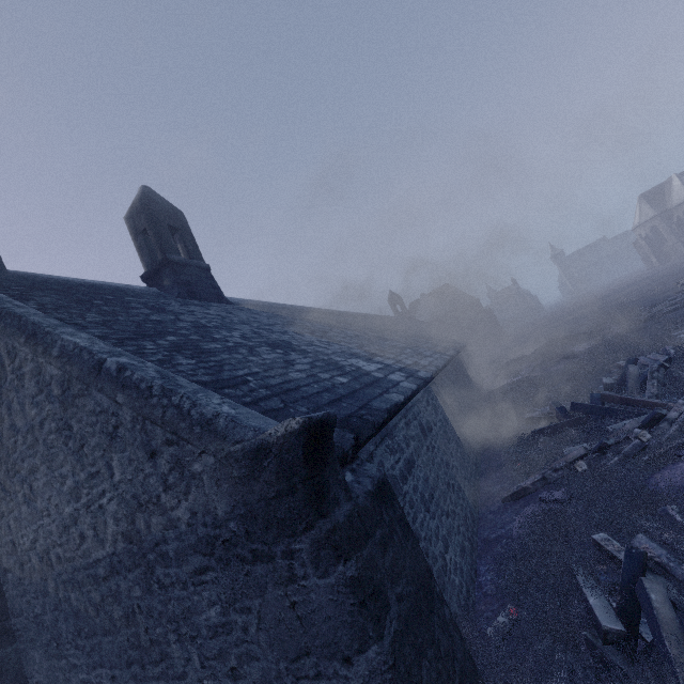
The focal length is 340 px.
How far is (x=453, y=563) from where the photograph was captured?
4.71m

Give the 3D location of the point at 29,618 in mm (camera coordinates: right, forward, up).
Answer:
(-3960, 4332, -3499)

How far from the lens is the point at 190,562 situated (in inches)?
115

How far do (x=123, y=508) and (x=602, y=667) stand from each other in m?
4.49

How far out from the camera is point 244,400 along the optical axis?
388 cm

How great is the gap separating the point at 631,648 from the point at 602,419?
5.73 metres

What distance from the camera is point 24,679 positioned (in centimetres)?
445

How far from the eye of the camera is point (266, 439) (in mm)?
2502

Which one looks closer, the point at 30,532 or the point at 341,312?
the point at 30,532

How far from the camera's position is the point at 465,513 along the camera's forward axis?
20.4 feet

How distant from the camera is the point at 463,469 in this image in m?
7.58

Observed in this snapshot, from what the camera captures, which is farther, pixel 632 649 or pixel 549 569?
pixel 549 569

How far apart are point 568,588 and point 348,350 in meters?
6.18

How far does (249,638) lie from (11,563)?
4026 mm

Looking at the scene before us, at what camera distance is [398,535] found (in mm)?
3018

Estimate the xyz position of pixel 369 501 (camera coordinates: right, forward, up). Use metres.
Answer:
(0.23, 2.85, -1.33)

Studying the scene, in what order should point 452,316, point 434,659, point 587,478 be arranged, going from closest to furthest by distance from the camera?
point 434,659
point 587,478
point 452,316

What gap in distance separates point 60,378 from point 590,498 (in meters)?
6.92

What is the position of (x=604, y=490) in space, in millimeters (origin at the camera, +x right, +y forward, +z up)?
(3935, 5129, -2220)

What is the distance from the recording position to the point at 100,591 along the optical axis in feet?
11.7

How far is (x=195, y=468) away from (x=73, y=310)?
15.3ft

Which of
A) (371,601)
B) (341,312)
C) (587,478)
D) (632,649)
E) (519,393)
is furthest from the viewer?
(341,312)

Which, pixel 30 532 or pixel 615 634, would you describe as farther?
pixel 30 532
